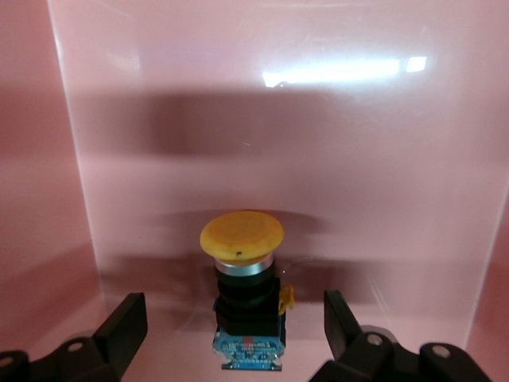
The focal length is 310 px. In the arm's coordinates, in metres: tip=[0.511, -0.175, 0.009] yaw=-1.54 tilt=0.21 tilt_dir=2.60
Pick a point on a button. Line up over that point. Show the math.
Button: pixel (246, 275)
Where the gripper would land: (236, 304)
Gap right in the image: about 0.007 m
Gap up in the image: about 0.026 m
Image right, in the arm's axes = (cos(yaw), sin(yaw)) = (cos(-1.54), sin(-1.54)) = (0.031, -1.000)
Image up, in the arm's axes = (-sin(yaw), cos(yaw)) = (1.000, 0.031)
Move = gap right * image right + gap up * image up = 0.007 * (0.031, -1.000) + 0.026 * (1.000, 0.031) = (0.026, -0.006) m
Goal = tip + move = (0.511, -0.175) + (0.026, -0.006) = (0.537, -0.181) m
Length of the move = sqrt(0.026^2 + (-0.006)^2) = 0.027 m
Lined up to begin with (within 0.02 m)? 0.027 >= 0.02, so no
